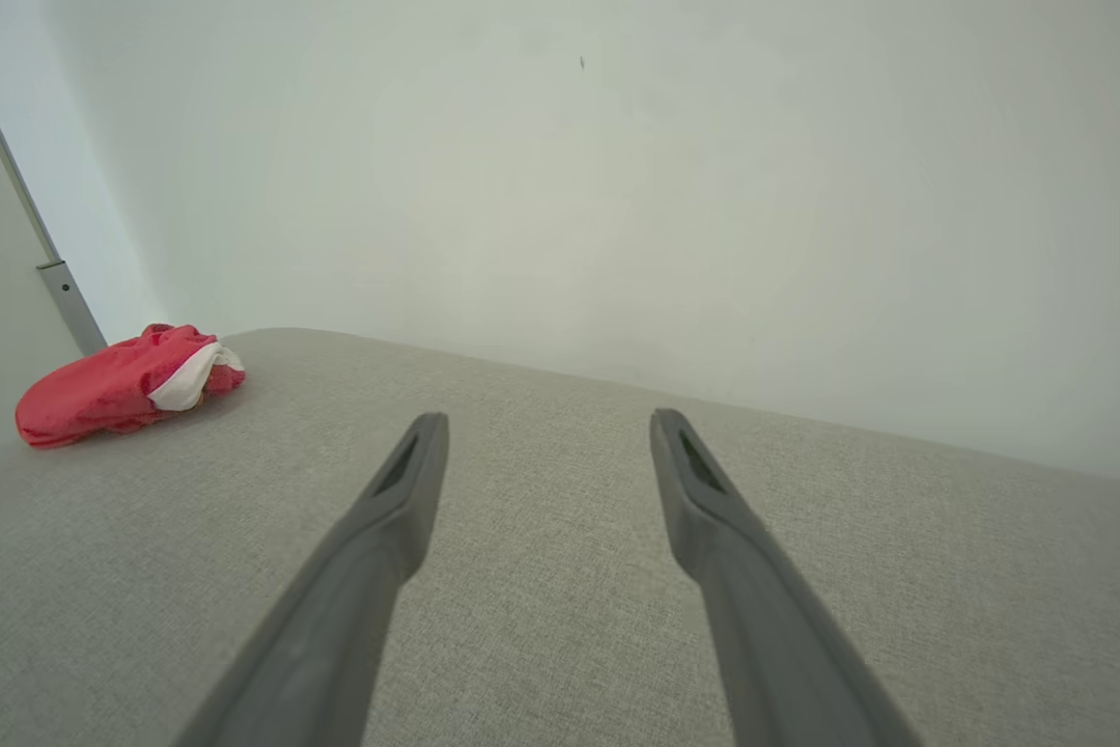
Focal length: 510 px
[request] what length is the garment located at <115, 386>
(Unit: inches)
[reply] roughly 6.6in
